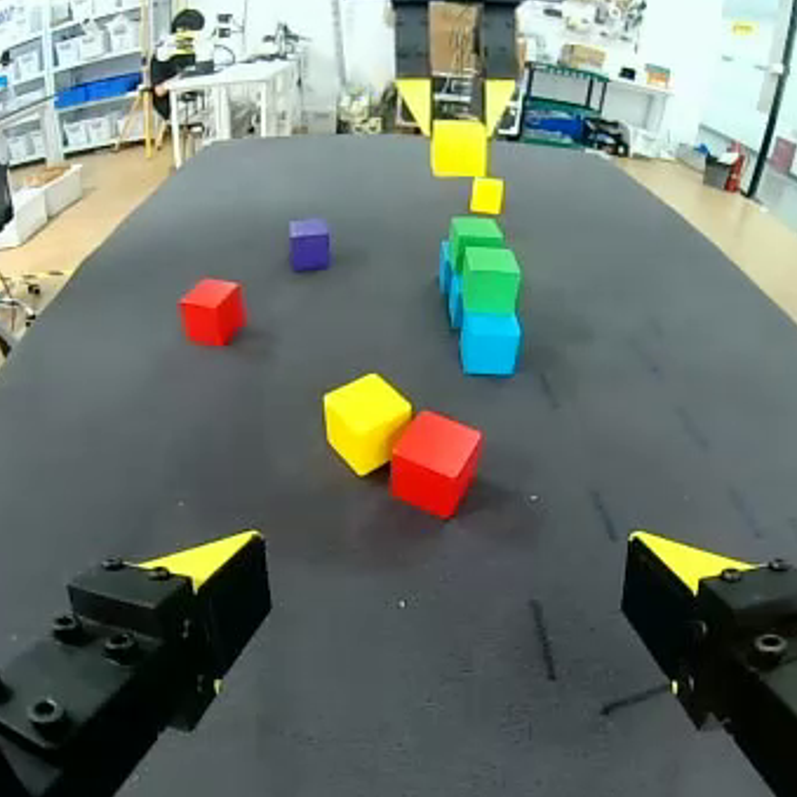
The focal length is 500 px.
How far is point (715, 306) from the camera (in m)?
0.410
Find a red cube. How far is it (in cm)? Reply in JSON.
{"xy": [436, 454], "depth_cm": 20.3}
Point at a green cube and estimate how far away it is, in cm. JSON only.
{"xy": [492, 276], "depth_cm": 27.6}
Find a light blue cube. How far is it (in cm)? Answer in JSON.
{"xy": [492, 335], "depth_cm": 28.1}
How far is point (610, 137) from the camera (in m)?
4.040
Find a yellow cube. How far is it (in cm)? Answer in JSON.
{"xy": [367, 412], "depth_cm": 21.5}
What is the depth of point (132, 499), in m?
0.192
